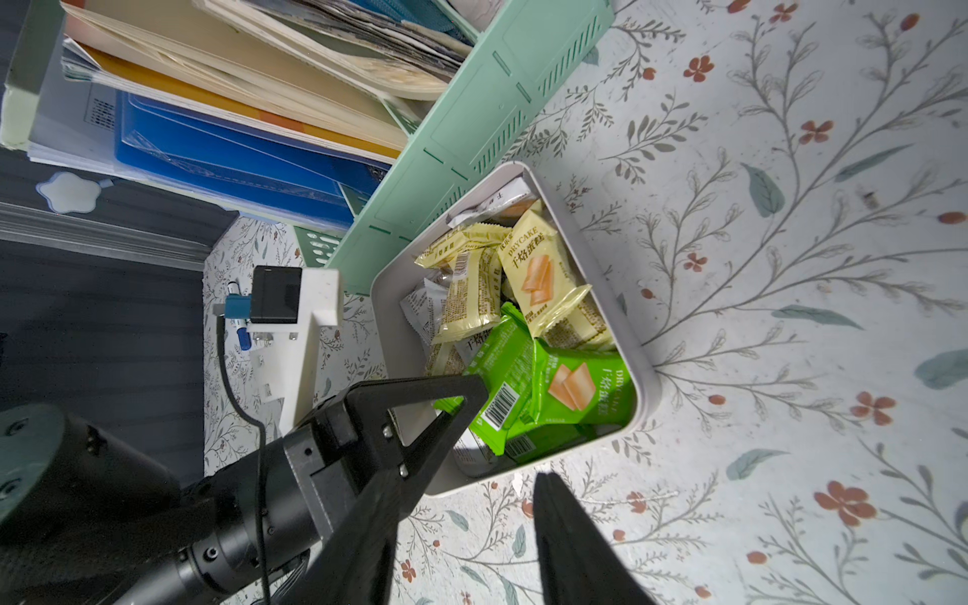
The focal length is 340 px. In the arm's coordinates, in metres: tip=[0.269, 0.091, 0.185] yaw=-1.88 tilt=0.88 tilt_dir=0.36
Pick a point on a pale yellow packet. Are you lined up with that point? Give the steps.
Pale yellow packet: pixel (475, 236)
Going straight down, the gripper lands at: (617, 420)
Error right in the picture ≈ -0.084 m
Error up in the picture ≈ 0.123 m
Picture right, in the arm's axes = (cos(yaw), sin(yaw)) = (cos(-1.88), sin(-1.88)) = (-0.304, -0.953)
Picture up, in the arm's axes = (-sin(yaw), cos(yaw)) = (0.953, -0.304)
Move = error right × picture right + error up × picture up = -0.084 × (-0.304, -0.953) + 0.123 × (0.953, -0.304) = (0.143, 0.043) m
New position = tip + move = (0.269, 0.091) + (0.143, 0.043) = (0.412, 0.134) m
Length of the move = √(0.143² + 0.043²) = 0.149 m
Lined up (within 0.02 m)? 0.149 ≥ 0.02, so no
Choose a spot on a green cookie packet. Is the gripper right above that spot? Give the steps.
Green cookie packet: pixel (583, 389)
Going straight down, the gripper lands at: (617, 420)
Error right in the picture ≈ -0.014 m
Error up in the picture ≈ 0.019 m
Picture right, in the arm's axes = (cos(yaw), sin(yaw)) = (cos(-1.88), sin(-1.88)) = (-0.304, -0.953)
Picture up, in the arm's axes = (-sin(yaw), cos(yaw)) = (0.953, -0.304)
Move = error right × picture right + error up × picture up = -0.014 × (-0.304, -0.953) + 0.019 × (0.953, -0.304) = (0.022, 0.008) m
New position = tip + move = (0.269, 0.091) + (0.022, 0.008) = (0.291, 0.099) m
Length of the move = √(0.022² + 0.008²) = 0.023 m
Lined up (within 0.02 m)? 0.023 ≥ 0.02, so no
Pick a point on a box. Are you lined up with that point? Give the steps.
Box: pixel (401, 274)
Going straight down, the gripper lands at: (617, 420)
Error right in the picture ≈ -0.183 m
Error up in the picture ≈ 0.113 m
Picture right, in the arm's axes = (cos(yaw), sin(yaw)) = (cos(-1.88), sin(-1.88)) = (-0.304, -0.953)
Picture up, in the arm's axes = (-sin(yaw), cos(yaw)) = (0.953, -0.304)
Move = error right × picture right + error up × picture up = -0.183 × (-0.304, -0.953) + 0.113 × (0.953, -0.304) = (0.163, 0.140) m
New position = tip + move = (0.269, 0.091) + (0.163, 0.140) = (0.432, 0.231) m
Length of the move = √(0.163² + 0.140²) = 0.215 m
Lined up (within 0.02 m)? 0.215 ≥ 0.02, so no
